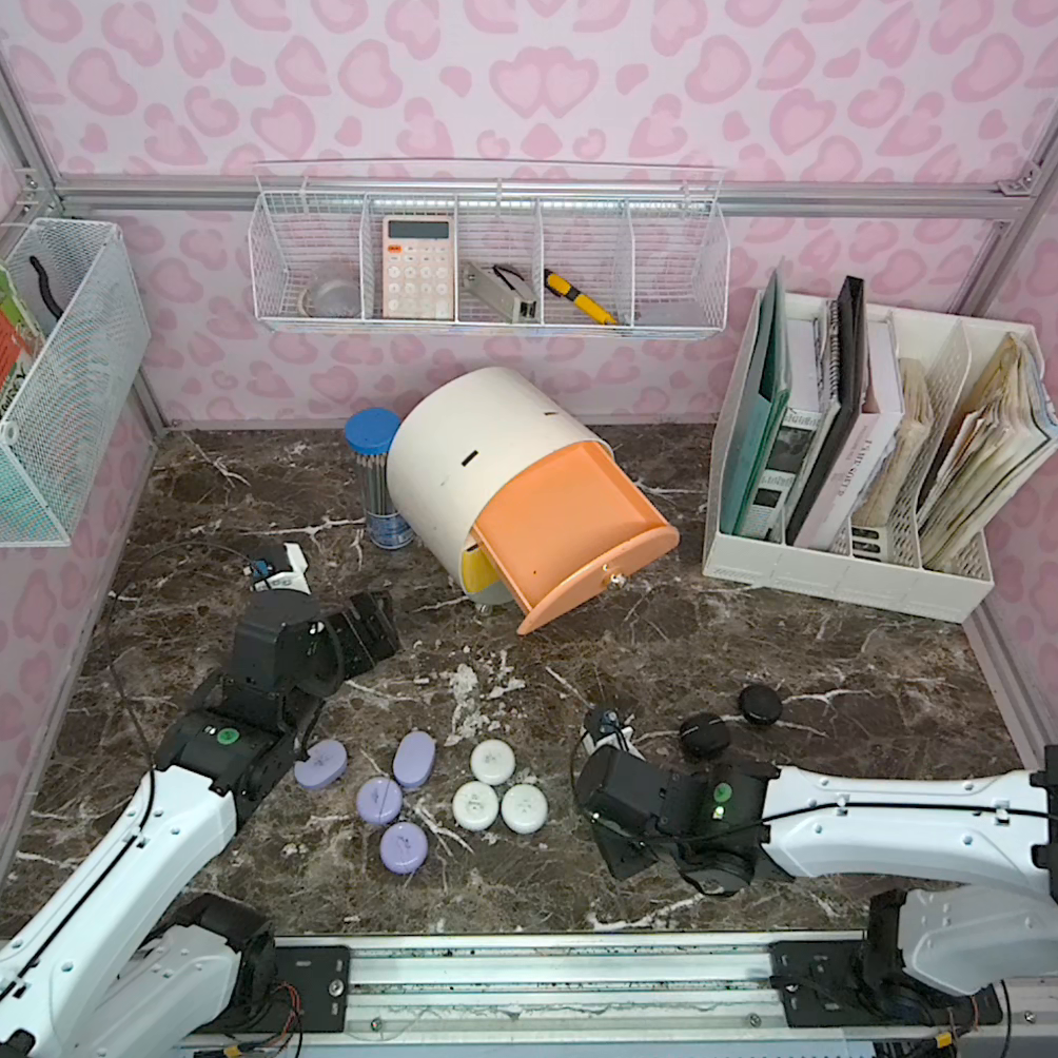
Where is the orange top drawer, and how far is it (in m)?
(561, 528), 0.880 m
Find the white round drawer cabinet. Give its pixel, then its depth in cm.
(458, 437), 93.1 cm
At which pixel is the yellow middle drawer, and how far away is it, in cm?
(477, 571), 88.6 cm
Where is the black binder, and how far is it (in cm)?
(851, 301), 93.0 cm
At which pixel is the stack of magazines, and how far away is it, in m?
(1007, 420), 0.862 m
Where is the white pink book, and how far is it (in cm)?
(866, 457), 91.8 cm
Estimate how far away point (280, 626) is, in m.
0.603
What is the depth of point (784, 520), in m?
1.003
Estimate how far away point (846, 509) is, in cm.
99.2
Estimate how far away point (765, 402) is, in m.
0.821
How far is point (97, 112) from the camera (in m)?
0.905
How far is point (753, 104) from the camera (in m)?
0.911
